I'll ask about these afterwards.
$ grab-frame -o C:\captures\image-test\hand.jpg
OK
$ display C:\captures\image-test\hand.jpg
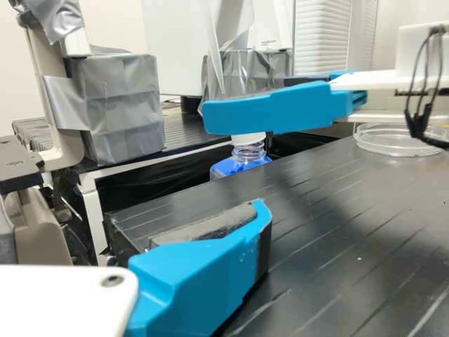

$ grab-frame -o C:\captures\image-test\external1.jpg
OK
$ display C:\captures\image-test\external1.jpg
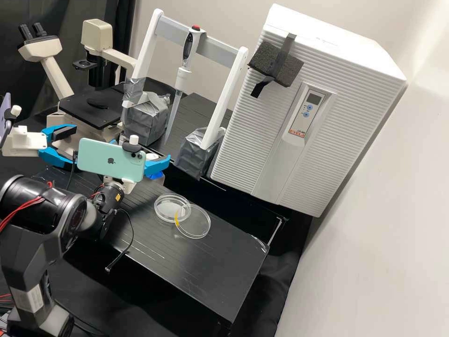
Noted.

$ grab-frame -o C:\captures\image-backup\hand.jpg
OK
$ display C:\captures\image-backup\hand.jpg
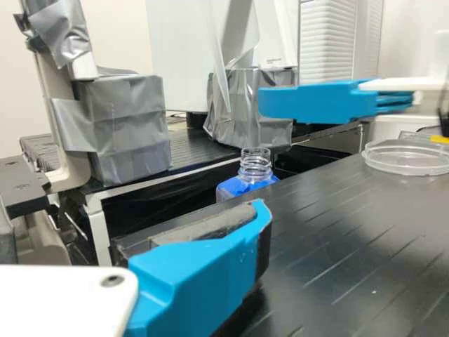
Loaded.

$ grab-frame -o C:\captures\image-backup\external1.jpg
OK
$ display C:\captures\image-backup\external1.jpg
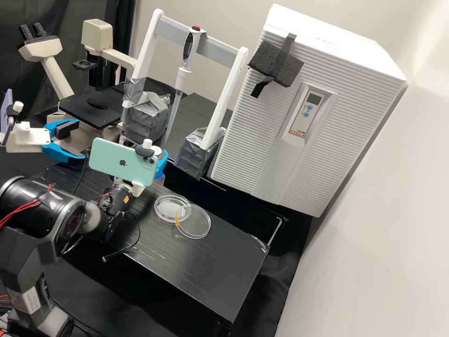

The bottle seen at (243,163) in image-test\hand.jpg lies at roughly 34.2 cm from the camera.
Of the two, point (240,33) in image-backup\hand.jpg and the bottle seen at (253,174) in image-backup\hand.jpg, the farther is point (240,33) in image-backup\hand.jpg.
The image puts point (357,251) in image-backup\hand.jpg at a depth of 19.6 cm.
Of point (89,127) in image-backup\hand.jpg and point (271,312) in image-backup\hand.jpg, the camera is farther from point (89,127) in image-backup\hand.jpg.
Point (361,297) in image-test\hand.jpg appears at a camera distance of 14.0 cm.
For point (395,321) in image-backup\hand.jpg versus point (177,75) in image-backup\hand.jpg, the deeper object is point (177,75) in image-backup\hand.jpg.
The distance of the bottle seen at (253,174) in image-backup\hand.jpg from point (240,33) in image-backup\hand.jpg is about 26.1 cm.
